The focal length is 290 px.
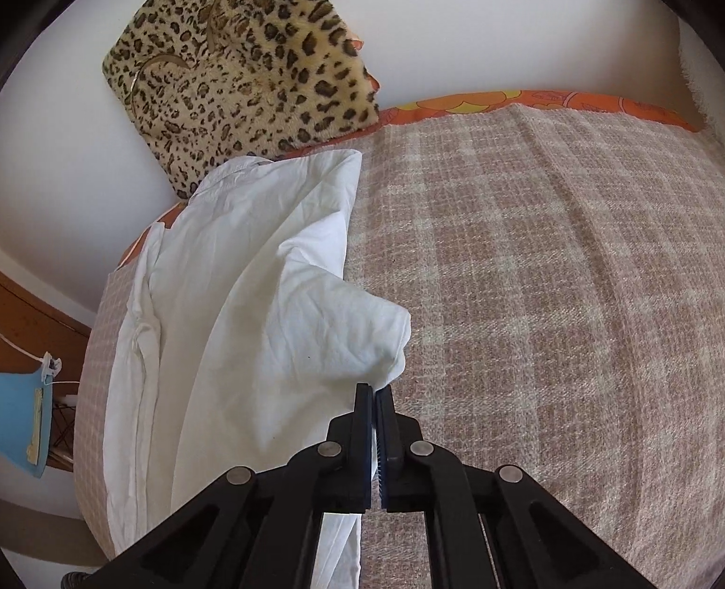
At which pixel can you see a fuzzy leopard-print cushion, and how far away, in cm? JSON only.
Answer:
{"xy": [242, 78], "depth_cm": 26.9}

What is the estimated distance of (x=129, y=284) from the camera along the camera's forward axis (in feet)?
1.319

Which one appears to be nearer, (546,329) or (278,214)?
(546,329)

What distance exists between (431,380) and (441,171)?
0.160m

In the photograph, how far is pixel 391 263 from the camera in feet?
0.593

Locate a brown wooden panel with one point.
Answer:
(35, 304)

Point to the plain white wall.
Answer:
[59,144]

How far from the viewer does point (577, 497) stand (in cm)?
8.3

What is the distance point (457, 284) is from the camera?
0.160 meters

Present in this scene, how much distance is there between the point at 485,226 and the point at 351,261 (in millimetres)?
92

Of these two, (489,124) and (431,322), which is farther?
(489,124)

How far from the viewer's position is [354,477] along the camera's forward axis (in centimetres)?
6.7

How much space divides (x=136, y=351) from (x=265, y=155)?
279mm

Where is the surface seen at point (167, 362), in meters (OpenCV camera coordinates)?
(-0.186, 0.061, 0.226)

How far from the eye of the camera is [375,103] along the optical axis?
0.283m

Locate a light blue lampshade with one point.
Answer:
(21,417)

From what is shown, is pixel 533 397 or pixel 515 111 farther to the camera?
pixel 515 111

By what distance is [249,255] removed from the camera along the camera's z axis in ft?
0.811

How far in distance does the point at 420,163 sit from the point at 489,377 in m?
0.175

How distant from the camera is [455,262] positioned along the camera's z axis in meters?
0.167

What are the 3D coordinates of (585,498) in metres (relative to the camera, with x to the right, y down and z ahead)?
(0.107, 0.095, 0.081)
